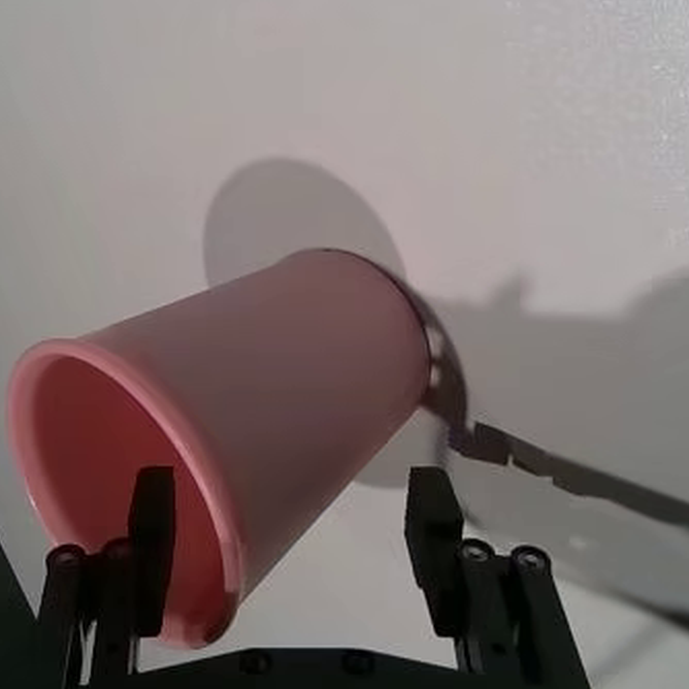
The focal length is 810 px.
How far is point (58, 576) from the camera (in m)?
0.142
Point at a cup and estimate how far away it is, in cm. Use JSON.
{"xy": [225, 413], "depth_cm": 14.4}
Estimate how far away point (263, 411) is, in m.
0.150
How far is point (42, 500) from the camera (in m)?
0.181
